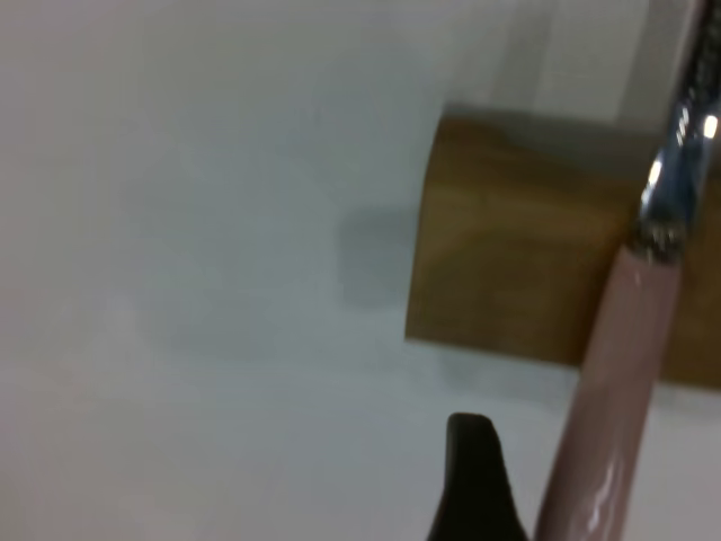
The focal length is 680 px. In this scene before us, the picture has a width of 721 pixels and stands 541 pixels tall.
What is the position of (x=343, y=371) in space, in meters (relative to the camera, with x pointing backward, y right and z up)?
(-0.179, -0.003, -0.025)

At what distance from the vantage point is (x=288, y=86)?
14.5 cm

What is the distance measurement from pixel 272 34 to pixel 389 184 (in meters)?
0.040

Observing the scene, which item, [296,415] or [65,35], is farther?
[296,415]

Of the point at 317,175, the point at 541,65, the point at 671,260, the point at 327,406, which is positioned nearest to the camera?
the point at 671,260

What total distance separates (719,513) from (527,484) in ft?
0.160

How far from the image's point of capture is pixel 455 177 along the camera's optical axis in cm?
11.4

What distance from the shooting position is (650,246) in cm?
10.8

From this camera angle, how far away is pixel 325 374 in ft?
0.590

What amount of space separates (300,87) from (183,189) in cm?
3.8

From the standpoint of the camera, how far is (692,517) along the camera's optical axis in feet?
0.595

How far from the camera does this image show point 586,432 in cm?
11.4

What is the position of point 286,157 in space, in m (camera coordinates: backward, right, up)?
(-0.153, -0.015, 0.027)

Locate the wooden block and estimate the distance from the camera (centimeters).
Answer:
[517,271], 11.7 centimeters

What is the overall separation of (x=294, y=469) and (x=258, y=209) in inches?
3.19

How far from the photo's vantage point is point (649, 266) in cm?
10.9

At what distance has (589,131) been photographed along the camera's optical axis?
0.447ft

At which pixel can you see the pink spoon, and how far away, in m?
[614, 395], 0.112 m

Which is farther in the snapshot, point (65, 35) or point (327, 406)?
point (327, 406)
